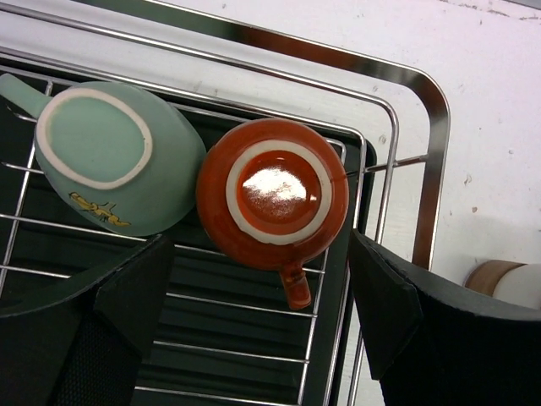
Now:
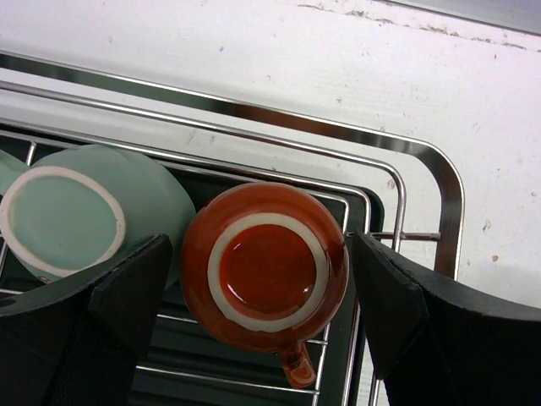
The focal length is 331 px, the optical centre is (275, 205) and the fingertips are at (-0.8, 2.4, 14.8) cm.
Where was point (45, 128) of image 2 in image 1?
[62, 65]
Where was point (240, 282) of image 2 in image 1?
[254, 198]
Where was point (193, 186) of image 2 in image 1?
[201, 131]
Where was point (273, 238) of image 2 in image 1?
[285, 163]
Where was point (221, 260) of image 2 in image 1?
[238, 179]
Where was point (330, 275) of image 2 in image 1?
[333, 198]
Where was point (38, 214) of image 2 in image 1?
[72, 131]
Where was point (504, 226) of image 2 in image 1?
[483, 180]
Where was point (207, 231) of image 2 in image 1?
[225, 156]
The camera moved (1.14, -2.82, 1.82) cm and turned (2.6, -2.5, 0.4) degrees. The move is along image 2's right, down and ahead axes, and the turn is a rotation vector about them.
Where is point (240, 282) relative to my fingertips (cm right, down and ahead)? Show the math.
Match in image 1: (254, 198)
Lens distortion: small
With the camera's turn undone = (254, 198) rotated by (-2.6, 2.5, -0.4) degrees = (268, 213)
Parallax in y = 213 - 282 = -69 px
Pixels from centre = 213 - 205 = 8 px
Depth = (focal length * move down - pixels from centre * move ahead) / parallax = (331 * (-2.82) - 8 * 1.82) / (-69) = (-933.42 - 14.56) / (-69) = -947.98 / (-69) = 13.7 cm
Right of the camera = (x - centre x) * depth / focal length = (240 - 275) * 13.7 / 331 = -1.4 cm
Down from the camera = (y - centre y) * depth / focal length = (282 - 205) * 13.7 / 331 = 3.2 cm
From the fingertips = (right, down, depth) - fingertips = (-1.4, 3.2, 13.7) - (-0.8, 2.4, 14.8) = (-0.6, 0.8, -1.1) cm
Between the fingers? yes
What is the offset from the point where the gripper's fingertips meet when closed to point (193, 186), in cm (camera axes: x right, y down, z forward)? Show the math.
Match in image 1: (201, 131)
Lens distortion: small
With the camera's turn undone = (201, 131) rotated by (-2.6, 2.5, -0.4) degrees = (216, 148)
Parallax in y = 148 - 186 = -38 px
Pixels from centre = 148 - 205 = -57 px
Depth = (focal length * move down - pixels from centre * move ahead) / parallax = (331 * (-2.82) - (-57) * 1.82) / (-38) = (-933.42 - (-103.74)) / (-38) = -829.68 / (-38) = 21.8 cm
Right of the camera = (x - centre x) * depth / focal length = (193 - 275) * 21.8 / 331 = -5.4 cm
Down from the camera = (y - centre y) * depth / focal length = (186 - 205) * 21.8 / 331 = -1.3 cm
From the fingertips = (right, down, depth) - fingertips = (-5.4, -1.3, 21.8) - (-0.8, 2.4, 14.8) = (-4.6, -3.7, 7.0) cm
Between the fingers? no
